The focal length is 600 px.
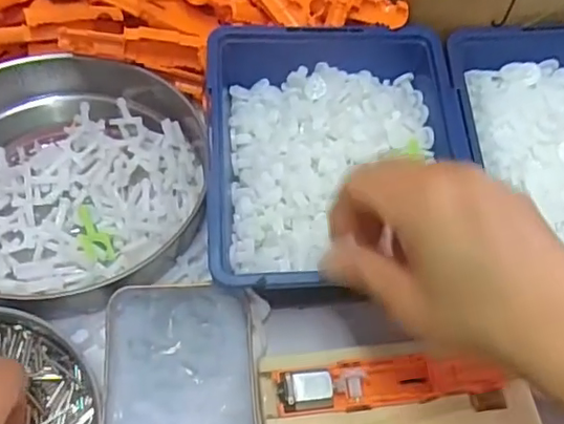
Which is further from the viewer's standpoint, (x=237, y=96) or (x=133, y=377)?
(x=237, y=96)

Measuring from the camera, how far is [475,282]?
0.22 m

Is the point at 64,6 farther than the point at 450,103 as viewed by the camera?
Yes

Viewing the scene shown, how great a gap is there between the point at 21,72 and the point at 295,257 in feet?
0.77

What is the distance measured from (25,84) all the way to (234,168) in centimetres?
17.1

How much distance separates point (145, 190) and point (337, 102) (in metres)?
0.13

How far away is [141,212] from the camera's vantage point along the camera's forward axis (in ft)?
1.20

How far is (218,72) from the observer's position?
0.36m

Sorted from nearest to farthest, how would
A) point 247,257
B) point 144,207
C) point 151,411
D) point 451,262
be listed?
point 451,262, point 151,411, point 247,257, point 144,207

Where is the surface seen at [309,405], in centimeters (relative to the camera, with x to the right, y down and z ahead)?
(1.4, 9.5, 29.6)

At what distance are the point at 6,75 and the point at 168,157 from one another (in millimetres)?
127

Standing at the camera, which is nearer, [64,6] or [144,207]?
[144,207]

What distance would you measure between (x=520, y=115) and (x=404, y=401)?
0.19 m

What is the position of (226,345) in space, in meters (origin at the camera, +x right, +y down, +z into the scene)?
(-0.029, 0.070, 0.316)

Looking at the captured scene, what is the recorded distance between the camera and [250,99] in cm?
38.4

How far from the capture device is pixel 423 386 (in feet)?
1.02

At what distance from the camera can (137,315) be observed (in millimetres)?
324

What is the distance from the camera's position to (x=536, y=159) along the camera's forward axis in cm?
37.4

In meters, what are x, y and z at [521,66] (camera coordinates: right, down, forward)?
(0.156, -0.095, 0.392)

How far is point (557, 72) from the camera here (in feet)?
1.30

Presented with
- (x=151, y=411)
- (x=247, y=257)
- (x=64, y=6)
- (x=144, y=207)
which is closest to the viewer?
(x=151, y=411)

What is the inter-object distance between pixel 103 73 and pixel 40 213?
12.0 cm

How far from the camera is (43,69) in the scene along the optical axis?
41.9cm
